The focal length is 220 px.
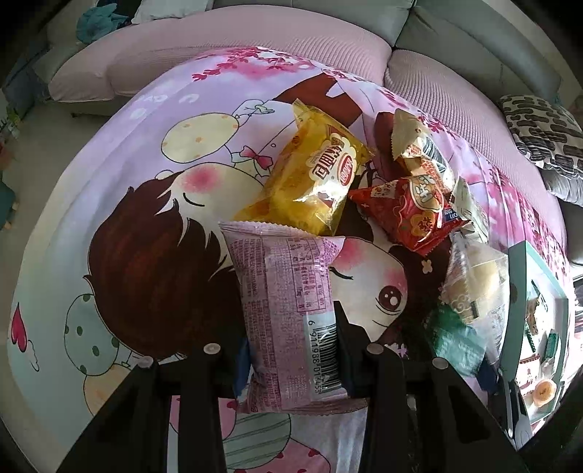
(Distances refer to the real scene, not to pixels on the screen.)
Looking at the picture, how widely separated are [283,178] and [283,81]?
0.580 feet

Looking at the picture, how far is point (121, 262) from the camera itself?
121mm

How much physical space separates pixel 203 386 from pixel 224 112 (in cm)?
20.7

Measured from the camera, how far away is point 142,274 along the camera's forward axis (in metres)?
0.123

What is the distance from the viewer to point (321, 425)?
113 millimetres

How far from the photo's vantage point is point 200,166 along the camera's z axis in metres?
0.151

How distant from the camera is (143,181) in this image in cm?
14.0

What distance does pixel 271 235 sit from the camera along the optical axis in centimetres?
9.7

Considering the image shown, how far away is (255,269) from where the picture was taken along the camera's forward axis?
9.2 cm

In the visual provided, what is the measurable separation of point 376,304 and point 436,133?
10.10 inches

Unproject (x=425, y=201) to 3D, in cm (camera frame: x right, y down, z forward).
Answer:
(8.6, -3.1, 12.2)

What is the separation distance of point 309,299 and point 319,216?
4.7 centimetres

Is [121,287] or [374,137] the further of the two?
[374,137]

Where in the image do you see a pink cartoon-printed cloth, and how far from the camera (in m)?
(153,226), 0.133 m

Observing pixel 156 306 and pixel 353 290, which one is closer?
pixel 156 306

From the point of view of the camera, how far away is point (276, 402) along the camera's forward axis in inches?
3.17

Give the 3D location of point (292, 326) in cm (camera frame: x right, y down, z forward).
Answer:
(0.1, 3.0, 8.5)

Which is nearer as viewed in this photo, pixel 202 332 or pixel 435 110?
pixel 202 332
